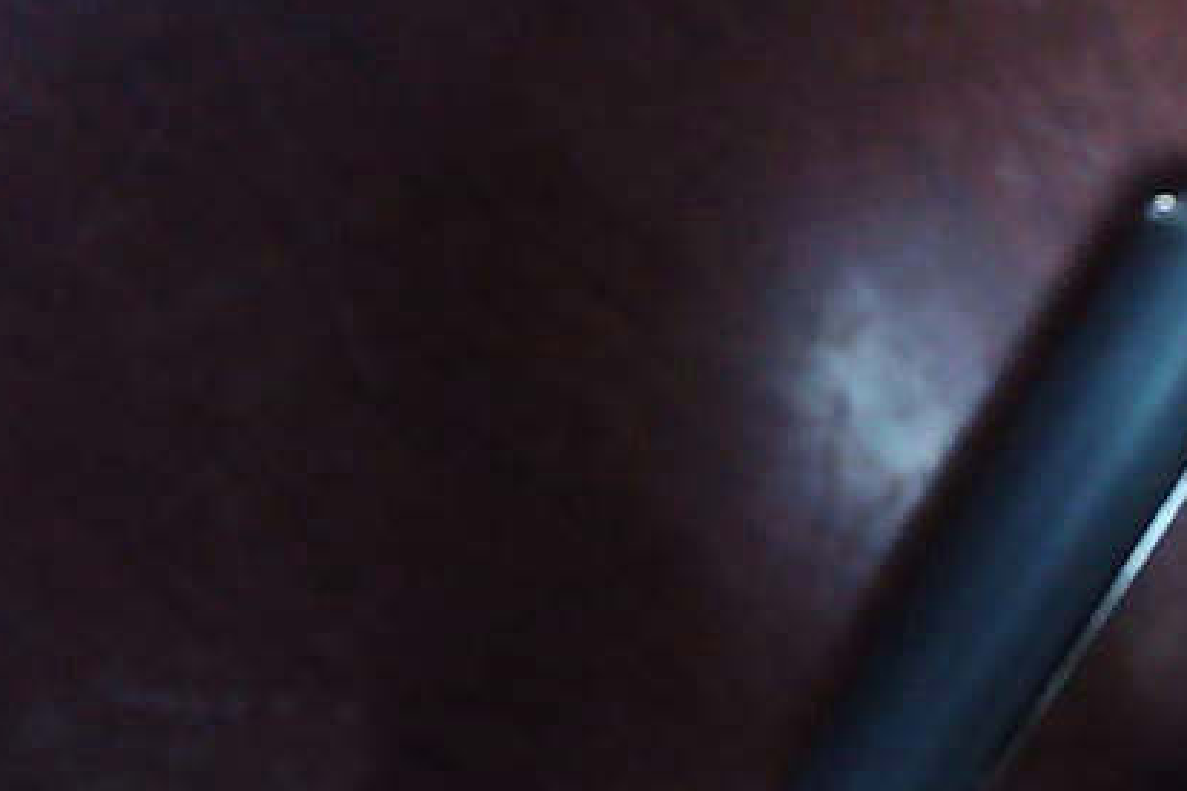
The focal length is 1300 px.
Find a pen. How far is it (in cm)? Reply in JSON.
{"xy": [996, 672], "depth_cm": 9.3}
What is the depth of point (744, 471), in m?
0.10
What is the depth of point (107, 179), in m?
0.09
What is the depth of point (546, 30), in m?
0.09
